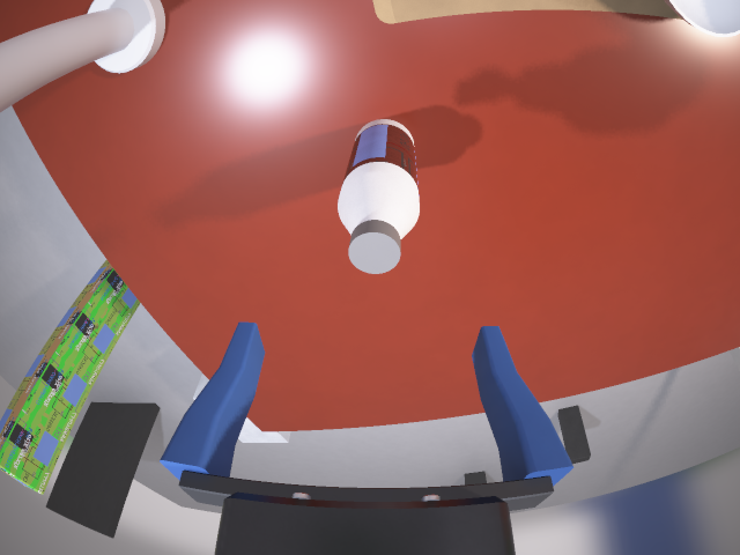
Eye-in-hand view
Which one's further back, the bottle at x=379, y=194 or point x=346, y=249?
point x=346, y=249
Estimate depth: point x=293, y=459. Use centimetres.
251cm
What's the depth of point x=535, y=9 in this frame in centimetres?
25cm
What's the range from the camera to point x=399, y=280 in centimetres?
45cm
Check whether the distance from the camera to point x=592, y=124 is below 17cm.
no
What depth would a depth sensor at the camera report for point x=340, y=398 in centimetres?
63cm
